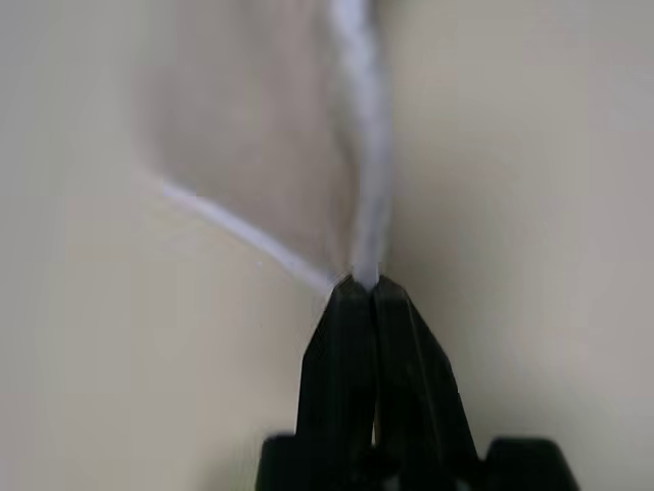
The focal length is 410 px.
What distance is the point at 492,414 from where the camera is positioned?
19.2cm

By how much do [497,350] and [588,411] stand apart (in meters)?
0.043

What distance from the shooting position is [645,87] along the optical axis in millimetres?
179

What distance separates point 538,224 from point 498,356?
0.219 ft

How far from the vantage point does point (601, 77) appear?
18.5cm

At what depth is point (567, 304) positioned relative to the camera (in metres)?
0.183

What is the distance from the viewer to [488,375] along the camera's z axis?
196 millimetres

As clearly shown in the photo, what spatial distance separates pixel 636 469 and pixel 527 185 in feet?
0.418

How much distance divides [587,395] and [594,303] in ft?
0.133

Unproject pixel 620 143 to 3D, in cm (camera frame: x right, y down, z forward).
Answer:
(13.4, -4.8, 18.2)

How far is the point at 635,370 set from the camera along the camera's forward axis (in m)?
0.167

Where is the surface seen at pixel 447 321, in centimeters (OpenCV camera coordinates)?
(6.2, 3.8, 20.7)

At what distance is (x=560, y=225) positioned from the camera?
189 millimetres

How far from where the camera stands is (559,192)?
190mm

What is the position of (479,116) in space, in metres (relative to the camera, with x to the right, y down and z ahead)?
(0.077, -0.067, 0.201)

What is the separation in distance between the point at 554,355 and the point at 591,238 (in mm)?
56

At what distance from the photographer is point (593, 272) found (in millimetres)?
180

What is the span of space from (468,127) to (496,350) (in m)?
0.112
